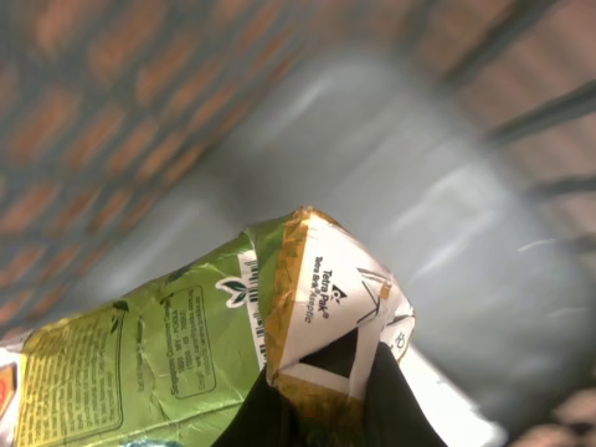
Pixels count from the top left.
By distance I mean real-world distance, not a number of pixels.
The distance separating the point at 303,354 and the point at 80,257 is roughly nineteen centimetres.
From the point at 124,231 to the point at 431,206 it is seventeen centimetres.
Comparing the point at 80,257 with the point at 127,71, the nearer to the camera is the point at 127,71.
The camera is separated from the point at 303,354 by seven centimetres.
